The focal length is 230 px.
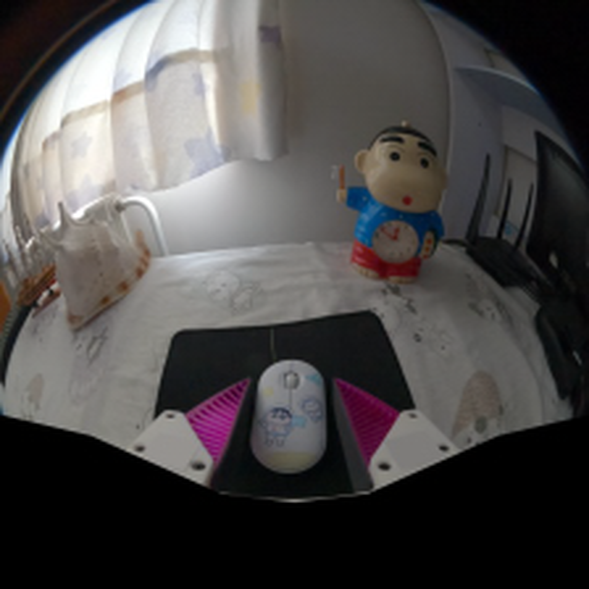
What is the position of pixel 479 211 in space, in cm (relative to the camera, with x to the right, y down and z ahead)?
(39.7, -17.6, 34.4)

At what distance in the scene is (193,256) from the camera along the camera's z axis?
37.8cm

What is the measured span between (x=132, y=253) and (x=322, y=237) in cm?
49.9

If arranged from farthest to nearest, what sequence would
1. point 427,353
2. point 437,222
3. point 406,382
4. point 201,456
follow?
point 437,222
point 427,353
point 406,382
point 201,456

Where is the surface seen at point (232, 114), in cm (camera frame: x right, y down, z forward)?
(-14.0, -40.5, 38.5)

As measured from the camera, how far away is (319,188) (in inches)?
21.74

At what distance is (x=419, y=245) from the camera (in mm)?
274

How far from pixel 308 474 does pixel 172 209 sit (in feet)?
2.21

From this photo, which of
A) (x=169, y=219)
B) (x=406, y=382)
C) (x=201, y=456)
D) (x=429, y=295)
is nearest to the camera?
(x=201, y=456)

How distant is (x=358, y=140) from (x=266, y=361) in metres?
0.54

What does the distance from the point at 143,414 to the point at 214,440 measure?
6.11 inches

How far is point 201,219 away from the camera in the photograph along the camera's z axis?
0.59m

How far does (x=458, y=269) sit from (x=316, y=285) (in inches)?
11.43

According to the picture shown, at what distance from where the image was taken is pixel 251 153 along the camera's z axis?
0.46 metres

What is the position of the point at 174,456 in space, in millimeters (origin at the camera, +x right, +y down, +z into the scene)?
(-46, 63, 62)

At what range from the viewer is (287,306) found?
0.28 meters

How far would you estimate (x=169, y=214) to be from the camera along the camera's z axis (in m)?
0.57

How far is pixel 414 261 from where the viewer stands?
29.9 cm

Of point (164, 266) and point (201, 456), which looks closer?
point (201, 456)

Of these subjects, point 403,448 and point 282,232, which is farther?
point 282,232

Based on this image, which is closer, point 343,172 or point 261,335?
point 261,335

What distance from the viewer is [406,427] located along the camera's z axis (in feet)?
0.28

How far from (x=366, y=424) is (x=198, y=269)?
331mm
